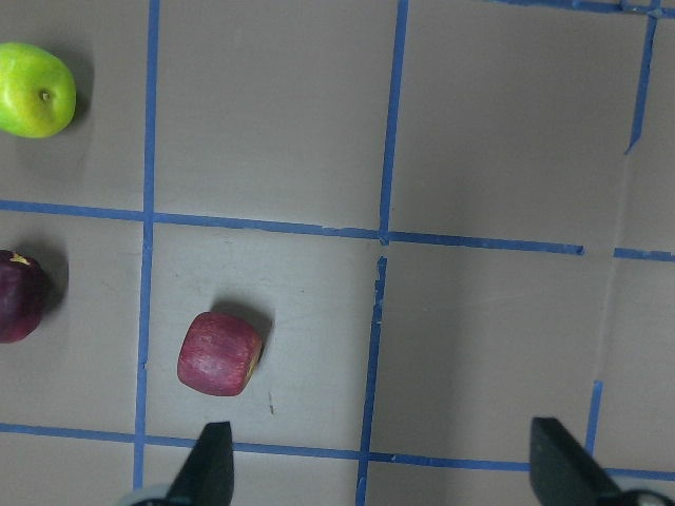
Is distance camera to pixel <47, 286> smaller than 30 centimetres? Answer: No.
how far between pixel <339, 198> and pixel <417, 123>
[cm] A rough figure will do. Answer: 11 centimetres.
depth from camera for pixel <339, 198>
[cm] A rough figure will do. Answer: 50 centimetres.
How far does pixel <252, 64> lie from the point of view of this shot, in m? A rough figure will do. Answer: 0.48 metres.
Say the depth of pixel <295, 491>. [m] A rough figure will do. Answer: 0.53 metres.
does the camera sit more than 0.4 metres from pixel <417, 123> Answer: Yes.
